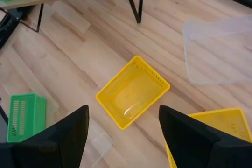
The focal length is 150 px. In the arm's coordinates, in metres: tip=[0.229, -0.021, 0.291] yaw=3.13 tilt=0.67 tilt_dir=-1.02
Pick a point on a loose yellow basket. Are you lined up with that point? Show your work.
Loose yellow basket: at (132, 91)
Where the gripper would land if lowered vertically: (161, 113)
Error right in the image: about -0.072 m
Error up in the image: about 0.060 m
Image right, in the arm's axes = (cos(yaw), sin(yaw)) = (cos(3.13), sin(3.13)) = (-1.000, 0.012)
Image up, in the arm's axes = (-sin(yaw), cos(yaw)) = (-0.012, -1.000)
Move = error right * image right + error up * image up = -0.072 * (-1.000, 0.012) + 0.060 * (-0.012, -1.000) = (0.071, -0.061) m
Target = tip + move = (0.229, -0.021) + (0.071, -0.061) = (0.300, -0.082) m
Length of the move = sqrt(0.071^2 + (-0.061)^2) = 0.094 m
Lined up (within 0.02 m)? 0.094 >= 0.02, so no
